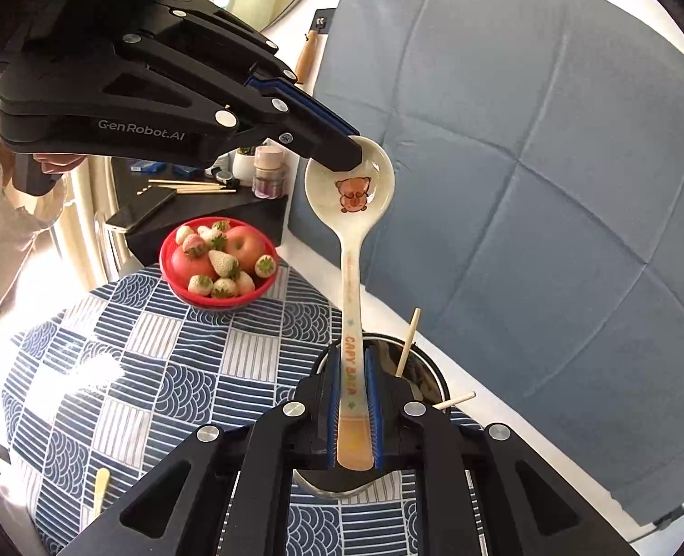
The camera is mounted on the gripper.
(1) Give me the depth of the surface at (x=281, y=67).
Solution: approximately 9.6 centimeters
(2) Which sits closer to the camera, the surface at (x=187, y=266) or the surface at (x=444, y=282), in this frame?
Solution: the surface at (x=187, y=266)
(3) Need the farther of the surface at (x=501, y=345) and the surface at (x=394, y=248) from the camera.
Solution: the surface at (x=394, y=248)
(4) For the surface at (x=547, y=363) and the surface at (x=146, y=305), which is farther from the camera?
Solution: the surface at (x=146, y=305)
